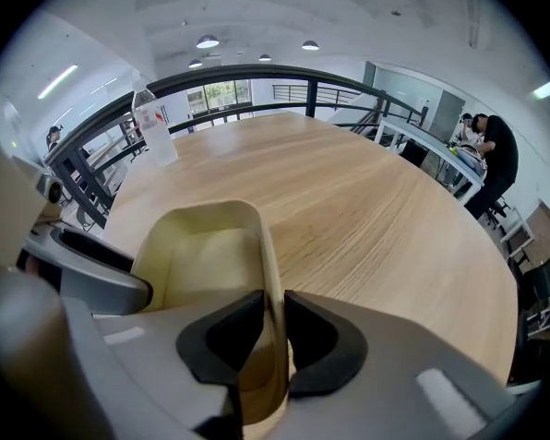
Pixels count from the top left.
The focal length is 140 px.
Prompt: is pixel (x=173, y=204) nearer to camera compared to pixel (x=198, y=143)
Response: yes

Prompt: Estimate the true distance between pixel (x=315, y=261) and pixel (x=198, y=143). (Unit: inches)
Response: 18.4

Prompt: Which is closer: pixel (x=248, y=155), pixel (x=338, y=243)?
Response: pixel (x=338, y=243)

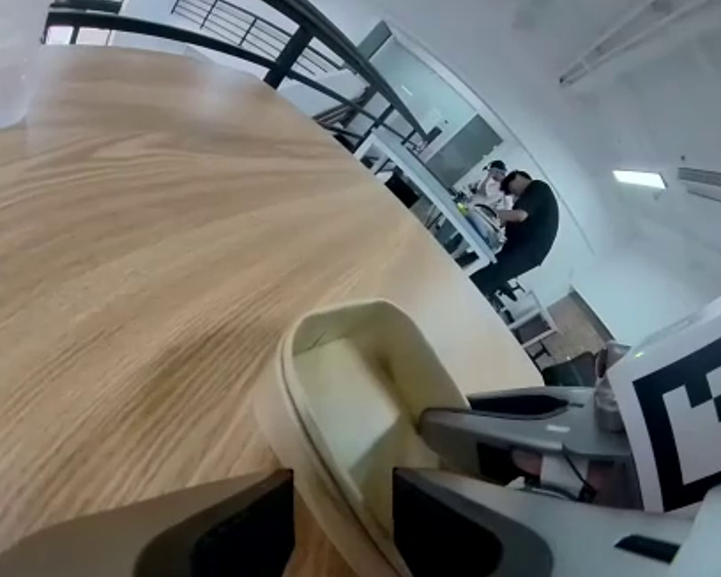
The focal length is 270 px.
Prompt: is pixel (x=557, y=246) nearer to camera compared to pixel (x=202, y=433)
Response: no

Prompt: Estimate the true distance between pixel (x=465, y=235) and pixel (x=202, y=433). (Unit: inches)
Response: 71.4

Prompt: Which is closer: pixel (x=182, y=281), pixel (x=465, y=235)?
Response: pixel (x=182, y=281)

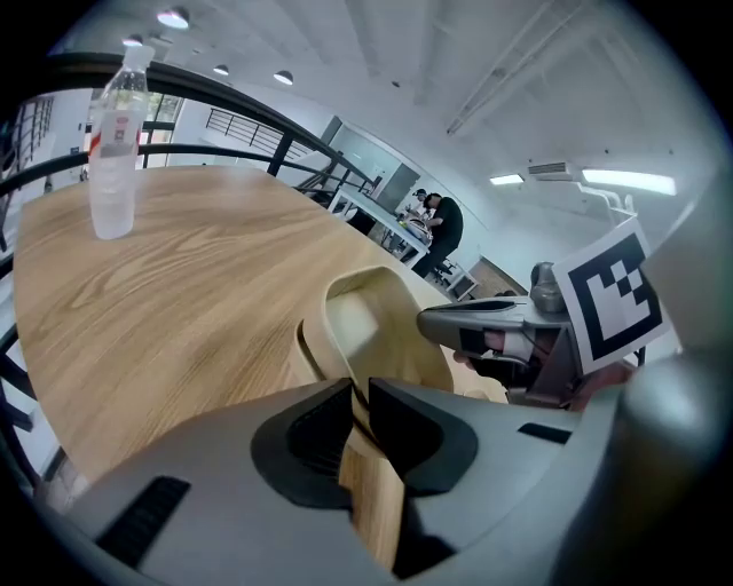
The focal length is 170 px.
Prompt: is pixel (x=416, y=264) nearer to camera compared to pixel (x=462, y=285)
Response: yes

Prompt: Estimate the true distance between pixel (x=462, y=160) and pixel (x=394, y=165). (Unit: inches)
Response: 85.7

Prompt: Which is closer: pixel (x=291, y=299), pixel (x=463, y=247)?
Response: pixel (x=291, y=299)

